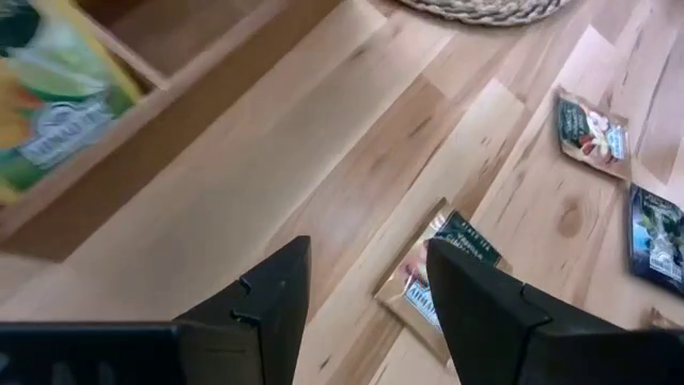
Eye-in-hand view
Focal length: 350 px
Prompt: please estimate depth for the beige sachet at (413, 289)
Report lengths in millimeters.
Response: 196 millimeters

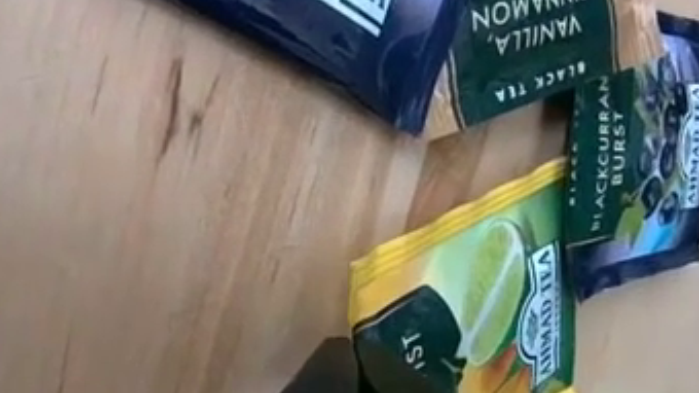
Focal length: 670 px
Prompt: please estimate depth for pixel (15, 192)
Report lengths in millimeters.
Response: 77 millimeters

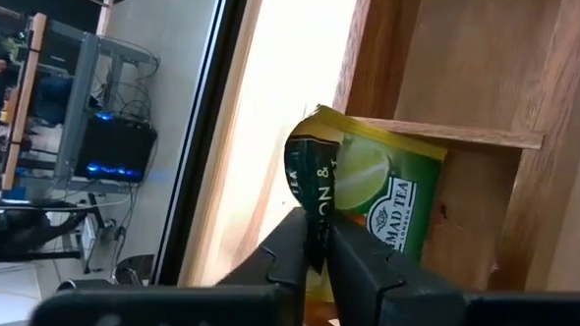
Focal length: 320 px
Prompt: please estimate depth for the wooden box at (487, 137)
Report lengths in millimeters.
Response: 93 millimeters

